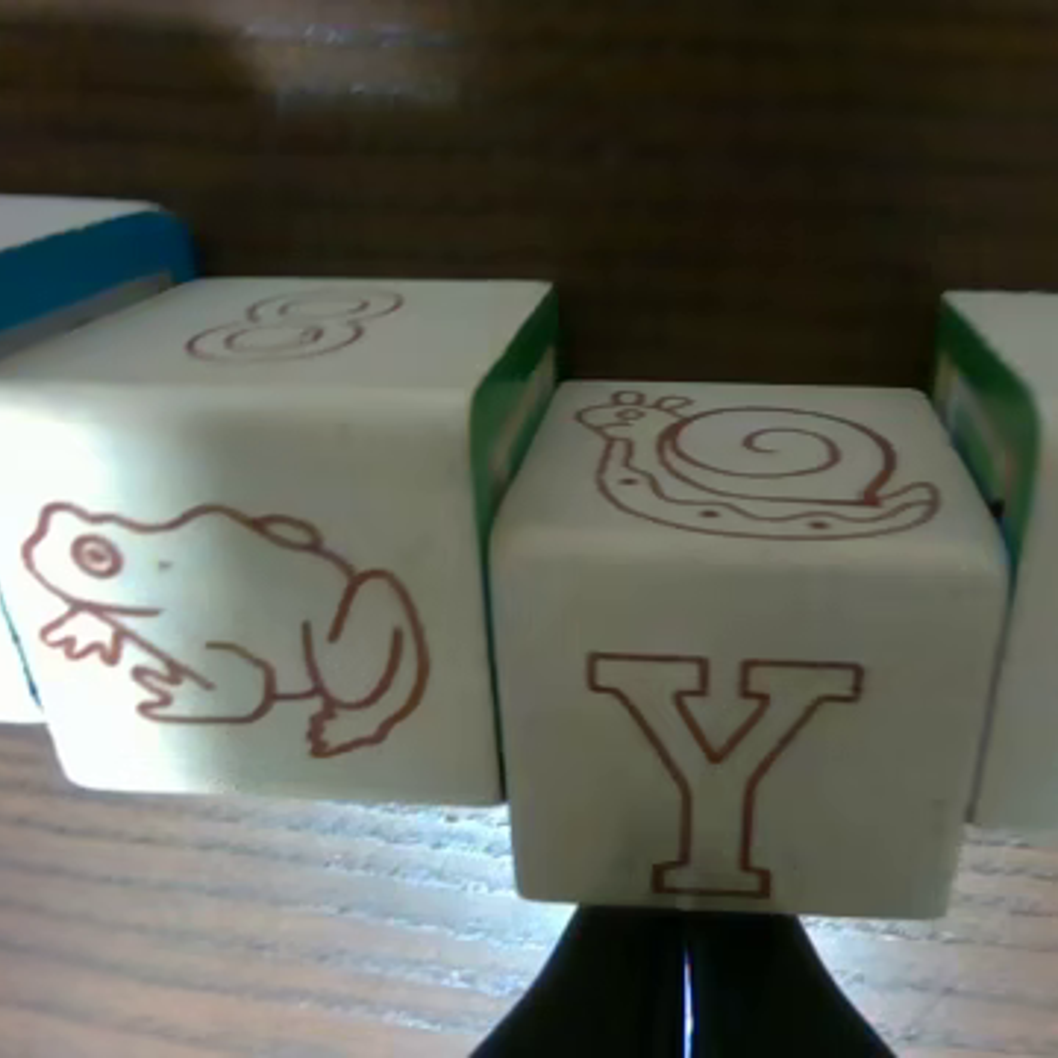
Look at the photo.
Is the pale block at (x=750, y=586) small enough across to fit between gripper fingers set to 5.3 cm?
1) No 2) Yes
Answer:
2
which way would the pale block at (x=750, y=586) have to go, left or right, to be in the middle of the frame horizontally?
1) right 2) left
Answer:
2
